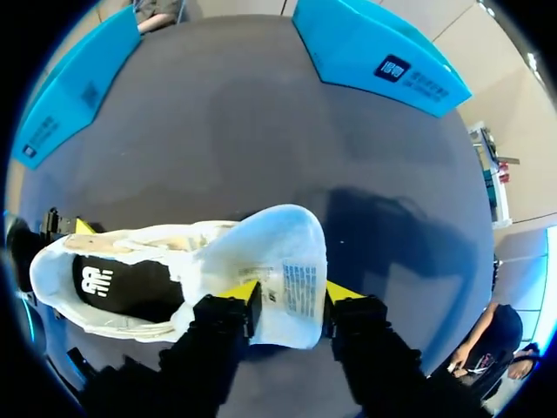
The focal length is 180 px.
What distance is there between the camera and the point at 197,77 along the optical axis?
191 mm

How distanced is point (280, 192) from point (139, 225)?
0.541ft

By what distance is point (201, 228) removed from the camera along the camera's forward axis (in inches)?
6.07

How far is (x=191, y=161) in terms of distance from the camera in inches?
6.90

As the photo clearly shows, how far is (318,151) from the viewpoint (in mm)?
211

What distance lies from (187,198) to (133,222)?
0.076 m

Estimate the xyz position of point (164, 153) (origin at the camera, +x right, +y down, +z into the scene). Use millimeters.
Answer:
(-148, -71, 168)

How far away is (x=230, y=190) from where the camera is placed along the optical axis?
0.181 metres

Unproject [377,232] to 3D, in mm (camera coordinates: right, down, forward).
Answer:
(109, 23, 214)

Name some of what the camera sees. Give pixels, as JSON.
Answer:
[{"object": "insole", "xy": [123, 283]}, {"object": "tongue", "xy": [274, 249]}]

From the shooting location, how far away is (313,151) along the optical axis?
0.210 metres

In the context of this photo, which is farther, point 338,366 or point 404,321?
point 404,321

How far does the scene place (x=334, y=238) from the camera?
0.199 metres

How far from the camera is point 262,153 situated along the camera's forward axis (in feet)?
0.639

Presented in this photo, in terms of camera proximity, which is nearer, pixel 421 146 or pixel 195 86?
pixel 195 86

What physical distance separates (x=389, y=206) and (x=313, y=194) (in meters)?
0.112

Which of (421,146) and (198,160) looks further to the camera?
(421,146)

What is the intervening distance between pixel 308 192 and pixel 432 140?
32.9 cm
